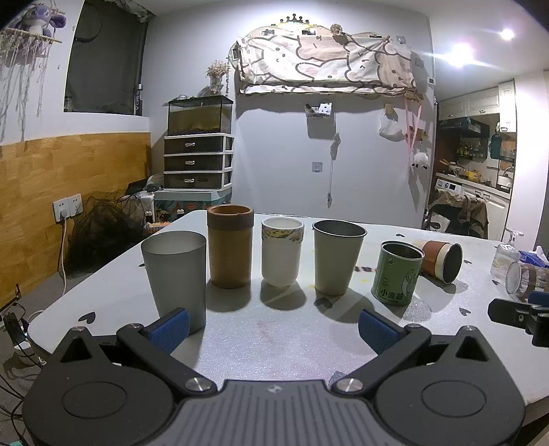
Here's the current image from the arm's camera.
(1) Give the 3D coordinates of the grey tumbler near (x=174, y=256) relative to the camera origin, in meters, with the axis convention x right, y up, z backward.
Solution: [-0.098, -0.006, -0.240]
